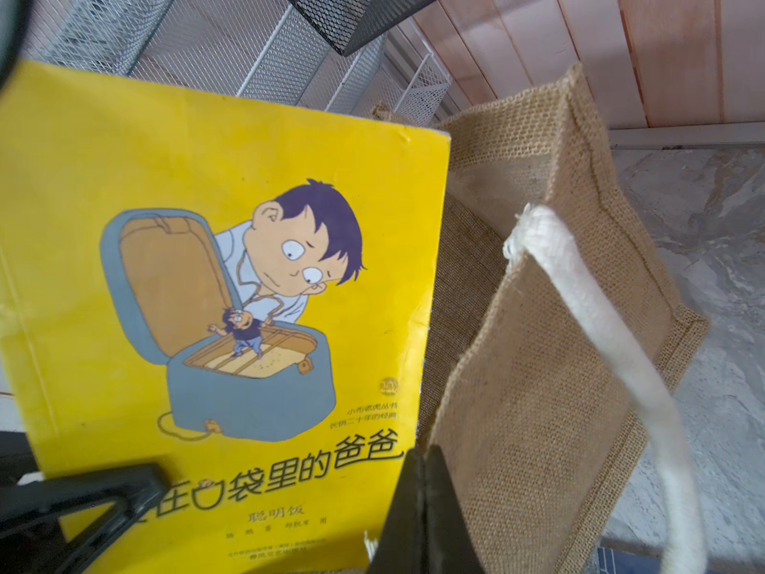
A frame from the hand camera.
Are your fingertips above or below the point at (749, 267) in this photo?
below
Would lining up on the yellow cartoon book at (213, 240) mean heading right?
no
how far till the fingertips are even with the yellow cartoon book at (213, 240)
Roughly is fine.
0.03 m
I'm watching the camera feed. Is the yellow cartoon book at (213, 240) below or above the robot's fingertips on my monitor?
above
